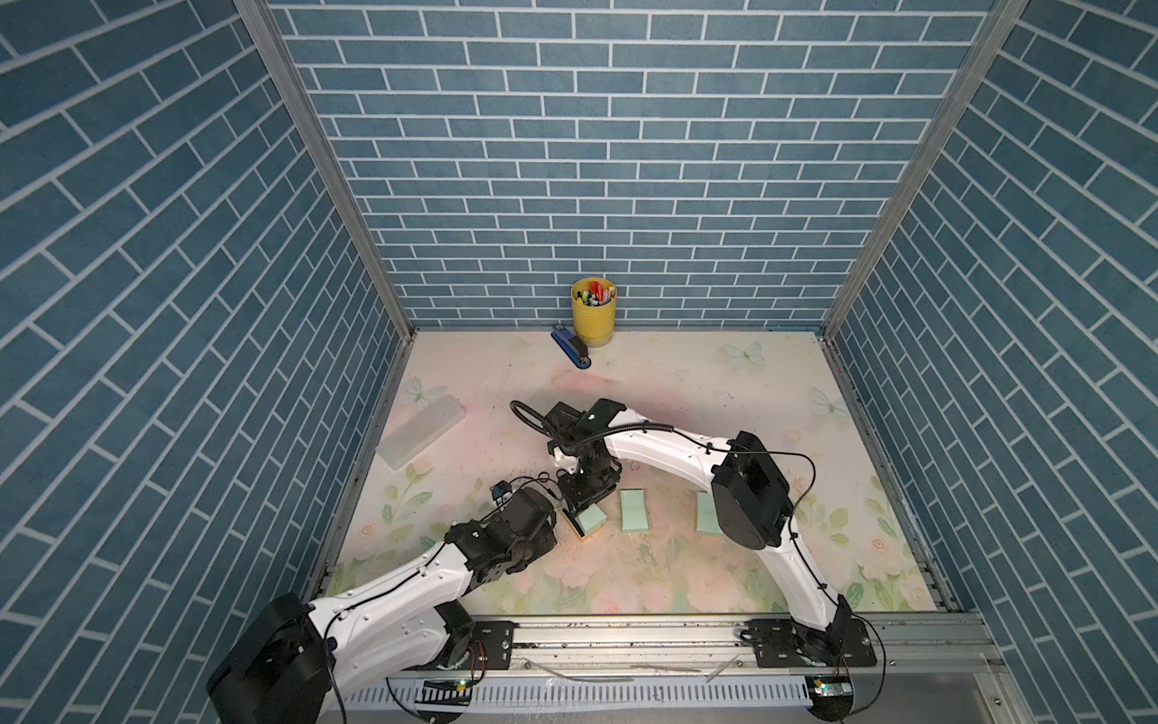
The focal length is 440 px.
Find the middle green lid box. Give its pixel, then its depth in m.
(634, 504), 0.892 m
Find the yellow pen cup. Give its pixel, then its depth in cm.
(594, 299), 113.7 cm
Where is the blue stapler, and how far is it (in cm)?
(576, 350), 113.2 cm
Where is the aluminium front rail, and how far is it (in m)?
(564, 672), 0.732 m
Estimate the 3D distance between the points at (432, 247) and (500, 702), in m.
0.931
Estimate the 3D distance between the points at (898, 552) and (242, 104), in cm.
138.6
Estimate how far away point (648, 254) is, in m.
1.081
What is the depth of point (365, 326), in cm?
107.3
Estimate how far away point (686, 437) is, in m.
0.604
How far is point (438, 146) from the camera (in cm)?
88.6
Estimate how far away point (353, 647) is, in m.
0.452
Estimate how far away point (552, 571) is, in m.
0.840
